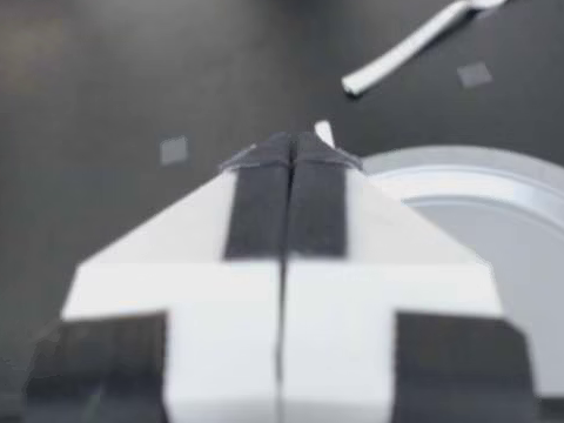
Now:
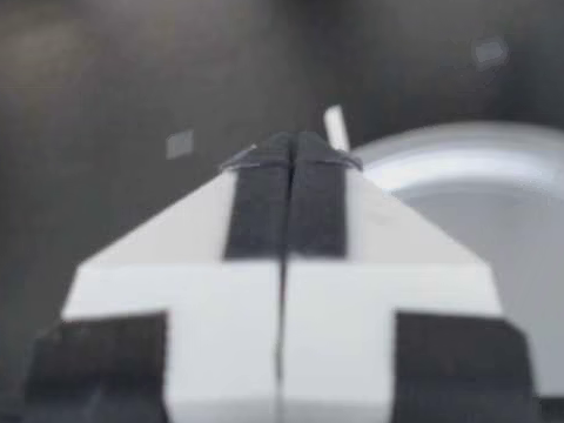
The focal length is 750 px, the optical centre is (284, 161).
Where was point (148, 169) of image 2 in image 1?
[142, 175]
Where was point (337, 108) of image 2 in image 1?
[326, 122]
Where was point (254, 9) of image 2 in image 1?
[246, 18]
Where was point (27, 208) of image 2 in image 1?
[22, 208]
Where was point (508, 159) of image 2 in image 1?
[488, 180]
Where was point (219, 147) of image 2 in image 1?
[211, 155]
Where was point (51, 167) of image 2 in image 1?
[45, 168]
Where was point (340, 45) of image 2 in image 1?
[330, 59]
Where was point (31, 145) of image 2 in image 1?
[25, 145]
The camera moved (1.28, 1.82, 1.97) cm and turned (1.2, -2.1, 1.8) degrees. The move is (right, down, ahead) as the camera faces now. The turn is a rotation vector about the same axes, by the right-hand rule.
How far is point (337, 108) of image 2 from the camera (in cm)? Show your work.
Match in image 1: (326, 122)
Lens distortion: small
Corrected for the turn = (326, 122) rotated by (-1.2, 2.1, -1.8) degrees = (353, 136)
Parallax in y = 136 - 108 = 28 px
Pixels from centre = 136 - 161 = -25 px
Depth = (focal length · move down - pixels from centre · move ahead) / parallax = (750 · 1.82 - (-25) · 1.97) / 28 = (1365 - (-49.25)) / 28 = 1414.25 / 28 = 50.5 cm
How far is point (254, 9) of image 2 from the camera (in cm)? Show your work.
Match in image 1: (246, 18)
Lens distortion: small
Corrected for the turn = (246, 18) rotated by (-1.2, 2.1, -1.8) degrees = (269, 35)
Parallax in y = 35 - 9 = 26 px
Pixels from centre = 35 - 161 = -126 px
Depth = (focal length · move down - pixels from centre · move ahead) / parallax = (750 · 1.82 - (-126) · 1.97) / 26 = (1365 - (-248.22)) / 26 = 1613.22 / 26 = 62.0 cm
